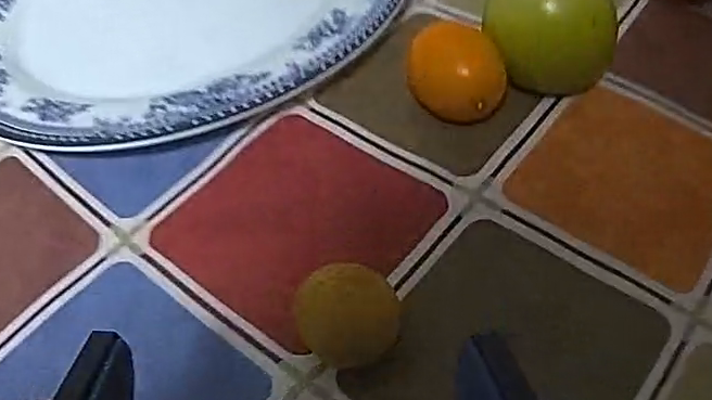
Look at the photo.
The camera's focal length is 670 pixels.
Input: Given a maximum jaw aperture of 0.06 metres, is the small yellowish fruit at (347,313) too wide to be grasped between the jaws?
Output: no
Input: Seen from the camera, does the blue-rimmed plate at (182,8) have to move closer or farther to get over to the small yellowish fruit at (347,313)?
Output: closer
Input: In the picture, is the blue-rimmed plate at (182,8) further left or further right than the small yellowish fruit at (347,313)?
Output: left
